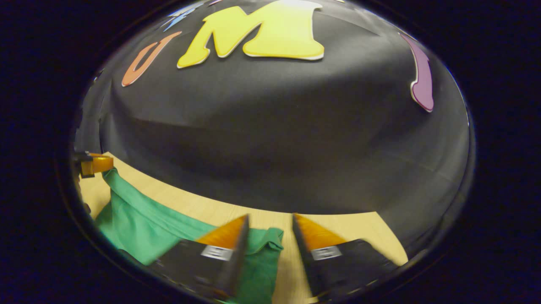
How far does the camera sit from the spot at column 308, row 129 in millimetres?
Maybe 229mm.
Can you tell how far the spot at column 339, row 83 is from the camera in millimetres?
I'd estimate 176mm.
How far does the camera sit from the spot at column 224, row 218 in millimetres?
Approximately 251mm.
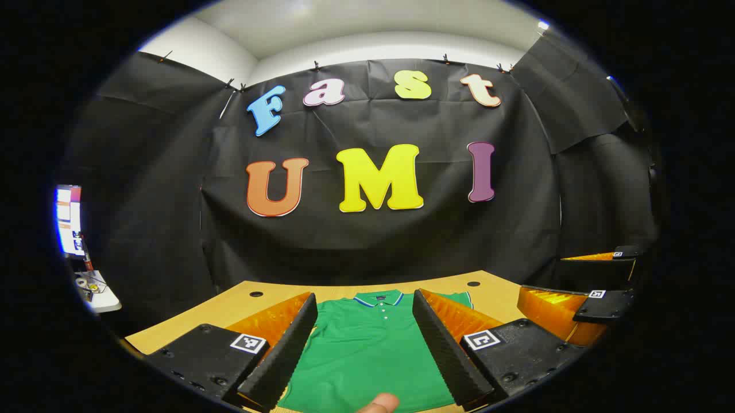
How far does the camera sit from the spot at column 401, row 147 in millimetres?
Maybe 709mm.
Can you tell how far the spot at column 260, row 244 is from the camera in millimetres?
I'd estimate 700mm.
How far does the camera sit from the spot at column 466, row 151 in millimetres?
Approximately 666mm.
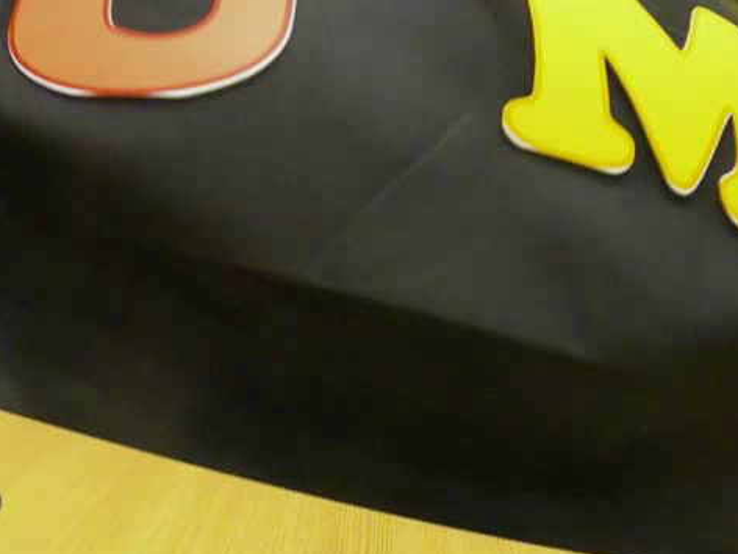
How far does the camera sit from the spot at column 410, row 354 in millimetres?
Maybe 390mm.
Can you tell how far the spot at column 379, row 467 is from the camera in millimetres?
I'd estimate 409mm.
How far does the camera sit from the spot at column 300, row 197 in millimetres?
Approximately 364mm.
